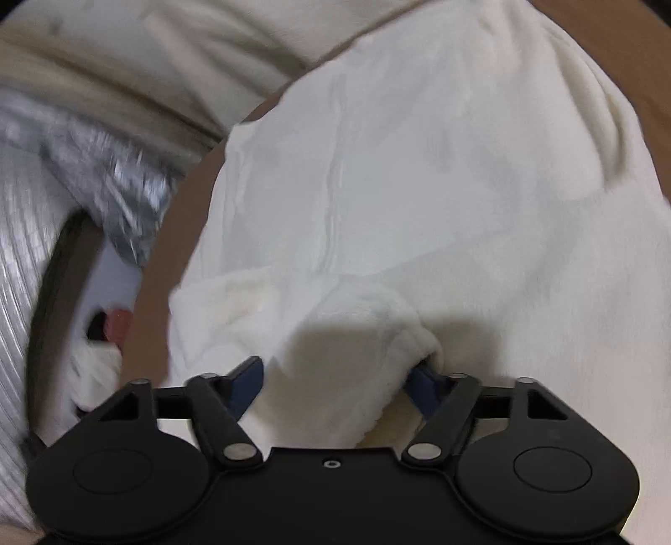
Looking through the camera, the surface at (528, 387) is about 3.1 inches away.
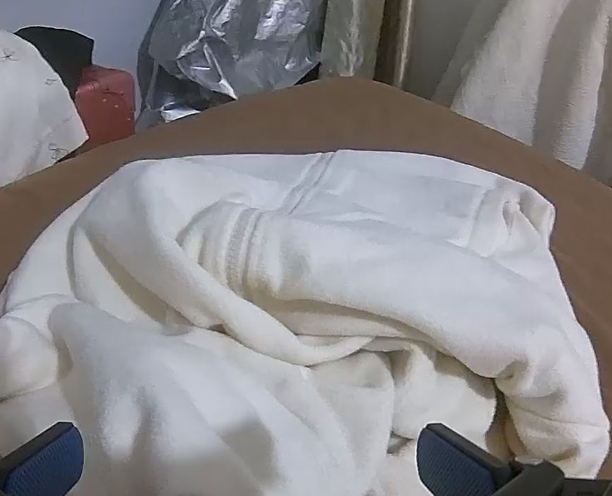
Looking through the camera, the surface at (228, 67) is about 39.0 inches away.
